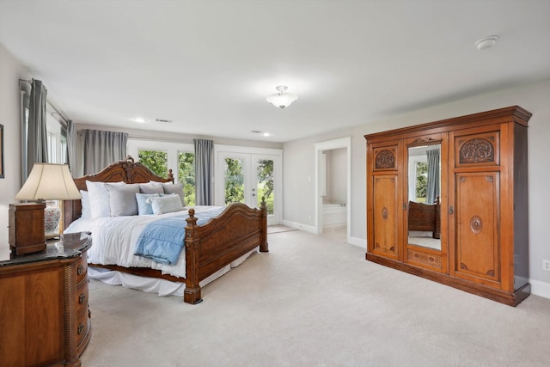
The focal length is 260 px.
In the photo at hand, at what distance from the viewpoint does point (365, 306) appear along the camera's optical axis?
2717 mm

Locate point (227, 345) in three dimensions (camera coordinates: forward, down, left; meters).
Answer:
(2.08, 1.28, 0.38)

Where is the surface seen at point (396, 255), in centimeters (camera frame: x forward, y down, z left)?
(389, 107, -180)

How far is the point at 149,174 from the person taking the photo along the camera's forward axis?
16.6 feet

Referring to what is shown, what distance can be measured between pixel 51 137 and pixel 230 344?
13.2 ft

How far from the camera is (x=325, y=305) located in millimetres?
2732

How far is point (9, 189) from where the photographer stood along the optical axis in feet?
7.27

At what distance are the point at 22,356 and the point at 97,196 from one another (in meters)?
2.57

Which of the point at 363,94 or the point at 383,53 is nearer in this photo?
the point at 383,53

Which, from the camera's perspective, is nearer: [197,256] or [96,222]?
[197,256]

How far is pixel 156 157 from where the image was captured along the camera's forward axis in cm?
585

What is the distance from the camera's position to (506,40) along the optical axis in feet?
6.85

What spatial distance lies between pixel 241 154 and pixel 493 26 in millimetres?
5666

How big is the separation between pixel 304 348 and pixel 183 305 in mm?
1382

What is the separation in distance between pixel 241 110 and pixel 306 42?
220 centimetres

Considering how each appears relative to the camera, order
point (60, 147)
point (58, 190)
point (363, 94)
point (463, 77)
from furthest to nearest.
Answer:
point (60, 147), point (363, 94), point (463, 77), point (58, 190)

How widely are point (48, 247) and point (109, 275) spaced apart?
1662 millimetres

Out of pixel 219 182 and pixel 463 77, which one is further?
pixel 219 182

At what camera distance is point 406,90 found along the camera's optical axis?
3260mm

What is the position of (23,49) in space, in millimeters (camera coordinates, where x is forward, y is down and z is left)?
(2234, -1136, 2130)

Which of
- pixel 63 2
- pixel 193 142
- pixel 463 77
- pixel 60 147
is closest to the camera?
pixel 63 2

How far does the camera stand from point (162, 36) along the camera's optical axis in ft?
6.68

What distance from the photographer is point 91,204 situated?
12.5 feet
